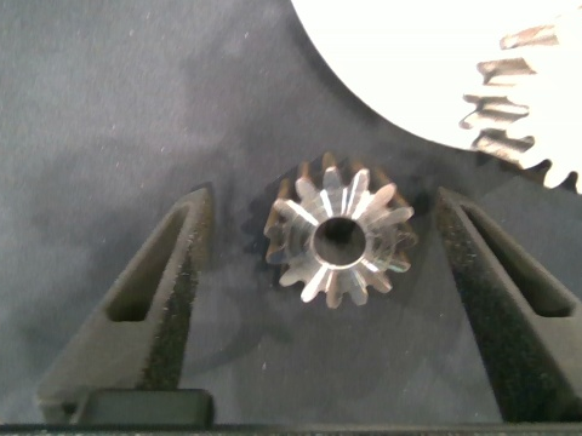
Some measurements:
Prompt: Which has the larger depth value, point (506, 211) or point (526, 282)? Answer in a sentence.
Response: Between point (506, 211) and point (526, 282), the more distant from the lens is point (506, 211).

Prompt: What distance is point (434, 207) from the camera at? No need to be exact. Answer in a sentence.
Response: The range from the camera to point (434, 207) is 130 millimetres.

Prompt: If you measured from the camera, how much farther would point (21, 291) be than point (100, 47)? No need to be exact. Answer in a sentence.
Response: Subtracting the depth of point (100, 47) from that of point (21, 291) gives 29 millimetres.

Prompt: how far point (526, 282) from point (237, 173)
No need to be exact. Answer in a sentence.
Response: The actual distance between point (526, 282) and point (237, 173) is close to 87 millimetres.

